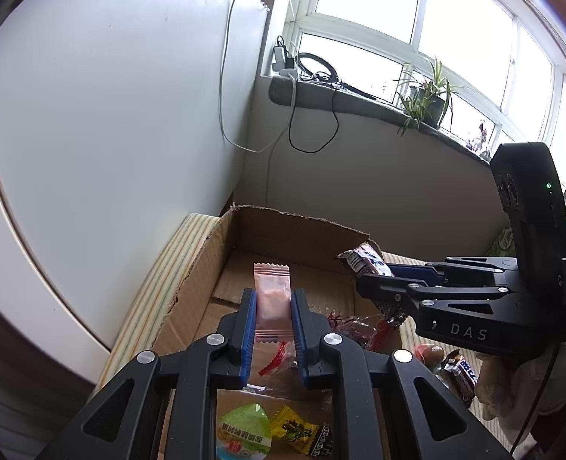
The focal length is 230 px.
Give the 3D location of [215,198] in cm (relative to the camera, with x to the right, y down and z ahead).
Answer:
(-14.2, -6.7, 46.8)

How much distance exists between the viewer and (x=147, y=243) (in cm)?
22.3

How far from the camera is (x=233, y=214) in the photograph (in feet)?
0.803

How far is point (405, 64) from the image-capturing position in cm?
95.7

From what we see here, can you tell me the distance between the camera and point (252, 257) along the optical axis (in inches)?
10.72

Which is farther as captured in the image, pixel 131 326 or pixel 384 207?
pixel 384 207

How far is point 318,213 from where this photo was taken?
741 millimetres

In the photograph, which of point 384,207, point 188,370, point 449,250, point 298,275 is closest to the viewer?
point 188,370

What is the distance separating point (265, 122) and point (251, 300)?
0.589 meters

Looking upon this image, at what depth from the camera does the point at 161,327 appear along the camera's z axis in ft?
0.416

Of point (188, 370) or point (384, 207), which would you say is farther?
point (384, 207)

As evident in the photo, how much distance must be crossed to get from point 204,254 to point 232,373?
0.142 meters

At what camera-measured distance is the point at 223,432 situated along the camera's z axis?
108 mm

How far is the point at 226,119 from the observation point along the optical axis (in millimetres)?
401

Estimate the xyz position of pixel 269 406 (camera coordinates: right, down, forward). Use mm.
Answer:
(-9, 141, 144)

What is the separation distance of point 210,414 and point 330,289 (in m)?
0.225

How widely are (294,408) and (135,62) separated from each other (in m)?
0.306

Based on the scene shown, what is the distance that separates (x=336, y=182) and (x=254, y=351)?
58.0 cm

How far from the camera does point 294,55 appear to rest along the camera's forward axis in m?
1.006

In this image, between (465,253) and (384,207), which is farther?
(465,253)

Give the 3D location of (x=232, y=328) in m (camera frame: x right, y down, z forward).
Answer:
(-0.020, 0.040, 0.085)

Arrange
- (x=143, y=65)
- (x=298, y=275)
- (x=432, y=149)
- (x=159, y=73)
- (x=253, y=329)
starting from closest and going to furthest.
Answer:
(x=253, y=329) < (x=143, y=65) < (x=159, y=73) < (x=298, y=275) < (x=432, y=149)

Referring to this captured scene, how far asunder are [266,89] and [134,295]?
22.45 inches
